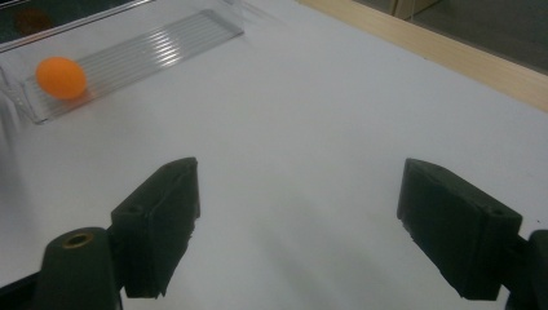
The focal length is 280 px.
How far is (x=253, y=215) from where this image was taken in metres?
0.204

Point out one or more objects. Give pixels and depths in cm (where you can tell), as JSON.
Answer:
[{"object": "orange ball", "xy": [61, 78], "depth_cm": 27.0}, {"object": "clear ribbed plastic tray", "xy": [138, 54]}]

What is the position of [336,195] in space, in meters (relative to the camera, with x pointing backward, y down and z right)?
(-0.210, 0.031, 0.047)

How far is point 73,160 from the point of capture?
242 millimetres

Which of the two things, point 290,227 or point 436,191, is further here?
point 290,227

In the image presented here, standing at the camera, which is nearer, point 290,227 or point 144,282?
point 144,282

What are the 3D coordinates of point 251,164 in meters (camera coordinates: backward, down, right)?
(-0.231, 0.008, -0.018)

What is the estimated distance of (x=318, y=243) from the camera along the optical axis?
0.619 feet

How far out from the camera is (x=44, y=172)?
0.236 meters

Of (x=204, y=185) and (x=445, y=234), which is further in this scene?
(x=204, y=185)

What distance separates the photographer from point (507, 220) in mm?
64

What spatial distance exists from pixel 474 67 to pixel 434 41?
0.065 metres

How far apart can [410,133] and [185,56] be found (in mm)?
259

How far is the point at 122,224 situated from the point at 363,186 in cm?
18.3

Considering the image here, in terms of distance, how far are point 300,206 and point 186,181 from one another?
0.442ft

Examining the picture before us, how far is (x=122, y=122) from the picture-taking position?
0.884 feet

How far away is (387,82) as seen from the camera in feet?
0.946

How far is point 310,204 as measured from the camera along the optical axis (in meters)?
0.207
